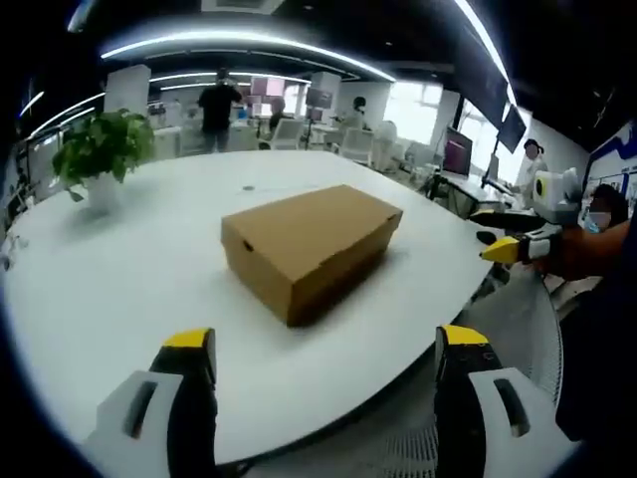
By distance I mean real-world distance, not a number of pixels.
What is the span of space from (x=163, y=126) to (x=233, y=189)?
515.8 cm

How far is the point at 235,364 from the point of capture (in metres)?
0.19

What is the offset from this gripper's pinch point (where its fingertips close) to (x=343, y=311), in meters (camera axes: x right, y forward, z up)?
(0.028, 0.164, -0.055)

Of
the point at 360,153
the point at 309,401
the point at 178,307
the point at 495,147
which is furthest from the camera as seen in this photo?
the point at 360,153

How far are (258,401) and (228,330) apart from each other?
0.10 metres

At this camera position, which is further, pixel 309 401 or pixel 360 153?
pixel 360 153

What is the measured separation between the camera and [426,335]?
0.867 ft

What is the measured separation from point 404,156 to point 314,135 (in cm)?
216.1

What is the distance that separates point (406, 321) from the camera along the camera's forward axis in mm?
285

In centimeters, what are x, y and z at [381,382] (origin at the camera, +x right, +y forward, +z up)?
(6.6, 19.9, -17.2)

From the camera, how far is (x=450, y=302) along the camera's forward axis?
327 mm

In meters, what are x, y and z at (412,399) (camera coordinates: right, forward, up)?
(0.105, 0.182, -0.197)

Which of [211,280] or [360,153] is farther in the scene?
[360,153]

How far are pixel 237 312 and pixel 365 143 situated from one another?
3.03 metres

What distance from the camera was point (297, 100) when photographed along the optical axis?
5141 mm

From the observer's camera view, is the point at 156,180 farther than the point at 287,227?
Yes

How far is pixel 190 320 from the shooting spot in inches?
8.68

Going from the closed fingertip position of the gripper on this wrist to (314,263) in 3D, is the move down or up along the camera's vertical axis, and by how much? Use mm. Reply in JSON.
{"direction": "up", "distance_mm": 22}

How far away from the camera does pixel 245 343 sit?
0.714ft

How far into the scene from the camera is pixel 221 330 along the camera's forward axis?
22.3 cm

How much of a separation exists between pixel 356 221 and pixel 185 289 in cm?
28.8

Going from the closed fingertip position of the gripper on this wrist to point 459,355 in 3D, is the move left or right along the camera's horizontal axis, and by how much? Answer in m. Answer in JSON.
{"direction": "right", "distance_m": 0.063}

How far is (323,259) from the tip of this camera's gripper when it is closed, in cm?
11.4

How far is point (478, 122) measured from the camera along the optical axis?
10.611ft

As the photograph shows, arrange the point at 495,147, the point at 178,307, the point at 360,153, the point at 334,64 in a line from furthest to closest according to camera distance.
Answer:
the point at 334,64
the point at 360,153
the point at 495,147
the point at 178,307

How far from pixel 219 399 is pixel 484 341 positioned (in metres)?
0.24

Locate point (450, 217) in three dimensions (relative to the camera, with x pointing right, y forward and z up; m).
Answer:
(0.480, 0.710, 0.077)
